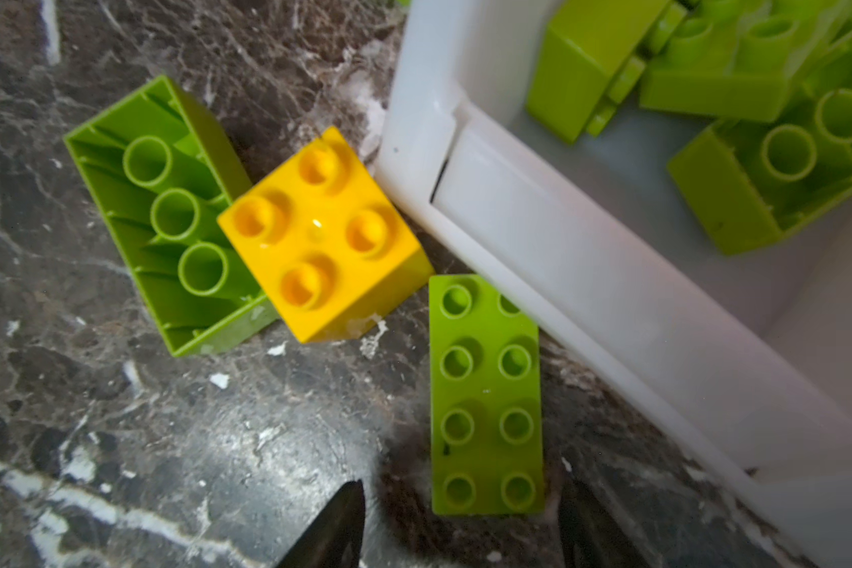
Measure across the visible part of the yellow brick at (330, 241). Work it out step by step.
True size ≈ 3.1 cm
Edges: (264, 290), (388, 200)
Apparent size = sqrt((388 - 264)^2 + (290 - 200)^2) = 153 px
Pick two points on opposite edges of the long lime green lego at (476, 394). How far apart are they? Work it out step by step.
True size ≈ 3.1 cm
Edges: (431, 395), (540, 393)
Apparent size = sqrt((540 - 431)^2 + (395 - 393)^2) = 109 px
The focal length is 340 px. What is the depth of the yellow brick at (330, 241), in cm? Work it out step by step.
Distance from the camera = focal length * true size / apparent size = 340 * 3.1 / 153 = 6.9 cm
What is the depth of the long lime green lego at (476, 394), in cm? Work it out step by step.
Distance from the camera = focal length * true size / apparent size = 340 * 3.1 / 109 = 9.7 cm
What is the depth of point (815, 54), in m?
0.075
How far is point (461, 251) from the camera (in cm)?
7.8
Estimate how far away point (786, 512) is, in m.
0.070
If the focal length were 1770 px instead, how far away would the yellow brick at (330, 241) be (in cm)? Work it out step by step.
Distance from the camera = focal length * true size / apparent size = 1770 * 3.1 / 153 = 35.9 cm
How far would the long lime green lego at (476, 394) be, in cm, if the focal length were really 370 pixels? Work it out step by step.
Distance from the camera = focal length * true size / apparent size = 370 * 3.1 / 109 = 10.5 cm
